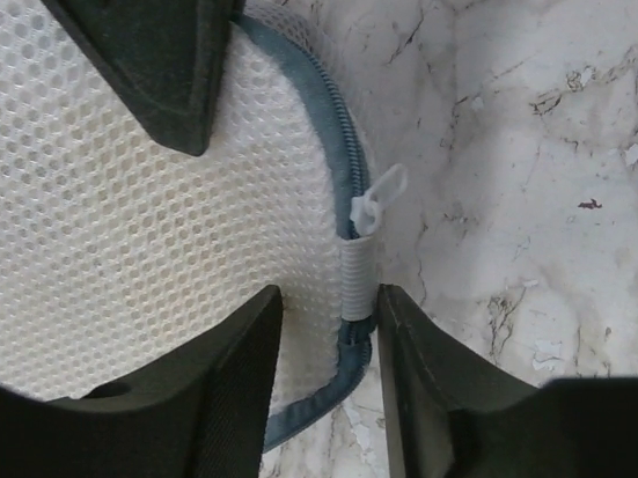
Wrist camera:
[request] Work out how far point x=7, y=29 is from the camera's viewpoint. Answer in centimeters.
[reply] 12.5 cm
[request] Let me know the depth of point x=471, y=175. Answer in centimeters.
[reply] 22.1 cm
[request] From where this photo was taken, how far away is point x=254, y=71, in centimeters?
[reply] 11.8 cm
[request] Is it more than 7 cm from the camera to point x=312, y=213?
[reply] yes
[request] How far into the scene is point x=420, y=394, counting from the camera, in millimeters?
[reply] 74 mm
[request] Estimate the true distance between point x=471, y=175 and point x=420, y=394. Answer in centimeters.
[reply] 16.4 cm
